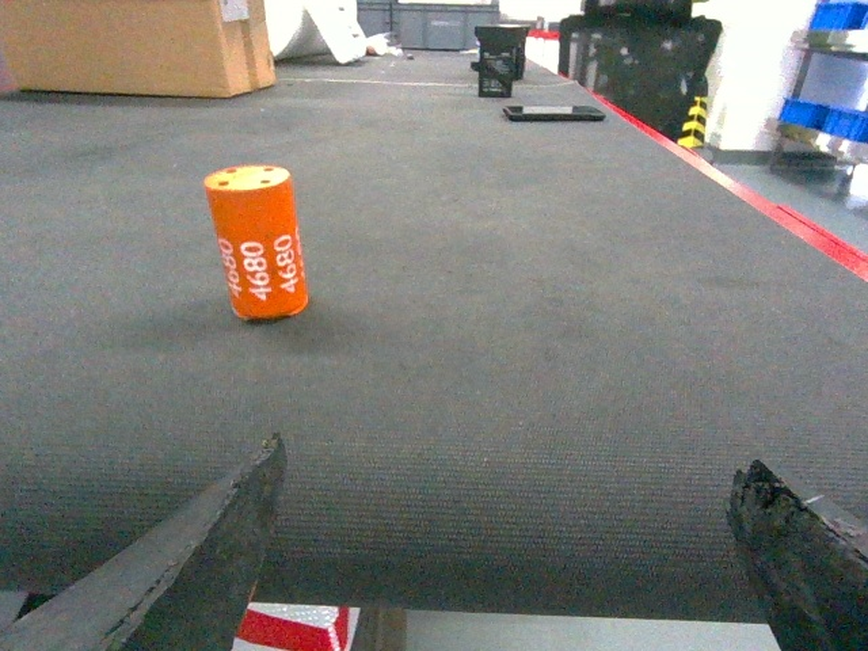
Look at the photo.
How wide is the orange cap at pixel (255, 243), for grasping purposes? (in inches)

Approx. 1.7 inches

